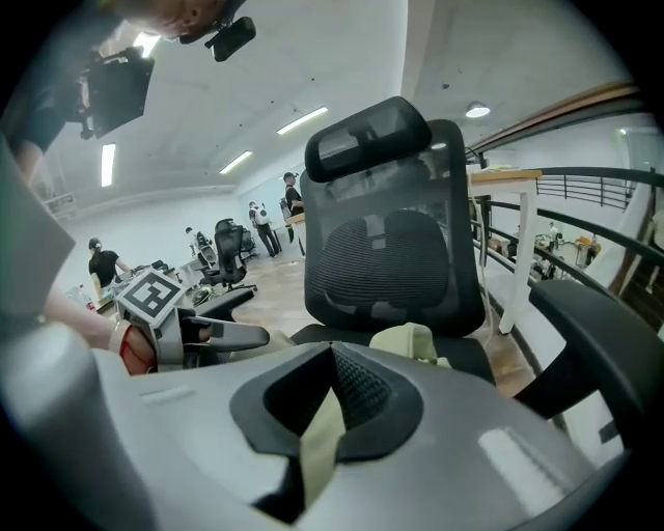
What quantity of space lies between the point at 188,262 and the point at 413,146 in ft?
16.00

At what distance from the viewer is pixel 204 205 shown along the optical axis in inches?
159.56

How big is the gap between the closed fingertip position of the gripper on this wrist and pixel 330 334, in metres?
0.35

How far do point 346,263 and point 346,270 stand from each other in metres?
0.02

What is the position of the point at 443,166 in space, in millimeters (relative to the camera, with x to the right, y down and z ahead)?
(256, -229, 277)

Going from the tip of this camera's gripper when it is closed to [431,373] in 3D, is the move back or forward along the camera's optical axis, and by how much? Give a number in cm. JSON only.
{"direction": "back", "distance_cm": 4.7}

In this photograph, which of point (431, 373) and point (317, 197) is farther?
point (317, 197)

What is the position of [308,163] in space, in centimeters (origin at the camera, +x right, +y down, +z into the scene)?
(-6.8, -30.7, 41.3)

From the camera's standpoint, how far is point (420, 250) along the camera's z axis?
31.3 centimetres

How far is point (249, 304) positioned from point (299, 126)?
4.49 m

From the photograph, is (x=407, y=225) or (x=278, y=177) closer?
(x=407, y=225)

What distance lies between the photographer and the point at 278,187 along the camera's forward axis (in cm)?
447.2

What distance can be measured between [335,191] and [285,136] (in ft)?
15.63

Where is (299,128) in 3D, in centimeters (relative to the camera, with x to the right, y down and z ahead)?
(-86.1, -372.4, 335.2)

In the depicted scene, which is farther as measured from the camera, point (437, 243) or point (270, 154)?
point (270, 154)

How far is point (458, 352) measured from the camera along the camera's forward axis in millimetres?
246

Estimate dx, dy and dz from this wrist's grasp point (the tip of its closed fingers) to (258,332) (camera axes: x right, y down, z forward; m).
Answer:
(-0.084, 0.029, 0.070)

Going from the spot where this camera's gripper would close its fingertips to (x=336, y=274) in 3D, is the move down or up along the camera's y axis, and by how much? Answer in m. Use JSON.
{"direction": "up", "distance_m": 0.032}

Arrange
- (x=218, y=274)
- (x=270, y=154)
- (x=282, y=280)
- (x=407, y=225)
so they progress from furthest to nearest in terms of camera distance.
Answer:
1. (x=270, y=154)
2. (x=282, y=280)
3. (x=218, y=274)
4. (x=407, y=225)

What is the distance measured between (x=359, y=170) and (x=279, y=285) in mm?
1934

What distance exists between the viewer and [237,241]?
1781mm

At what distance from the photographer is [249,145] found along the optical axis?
11.689ft

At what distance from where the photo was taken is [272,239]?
13.285 ft

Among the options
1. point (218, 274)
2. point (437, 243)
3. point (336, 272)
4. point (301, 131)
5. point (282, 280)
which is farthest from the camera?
point (301, 131)

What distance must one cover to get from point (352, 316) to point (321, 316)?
110 millimetres

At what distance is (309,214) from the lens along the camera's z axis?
487mm

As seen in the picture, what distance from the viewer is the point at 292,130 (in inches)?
133.19
